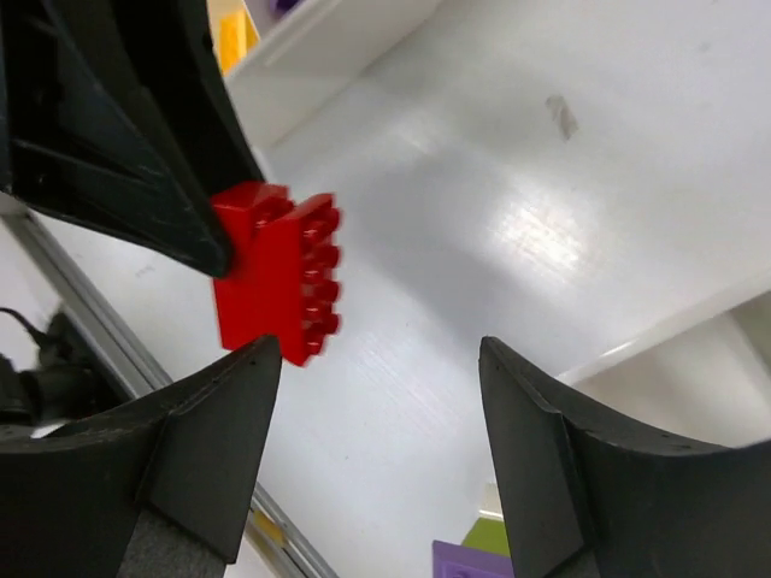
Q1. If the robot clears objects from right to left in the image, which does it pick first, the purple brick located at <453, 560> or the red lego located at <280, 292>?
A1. the purple brick

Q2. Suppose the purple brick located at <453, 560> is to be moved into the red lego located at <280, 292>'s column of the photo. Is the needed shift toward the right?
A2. no

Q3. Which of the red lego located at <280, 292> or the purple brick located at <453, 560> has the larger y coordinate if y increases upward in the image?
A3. the red lego

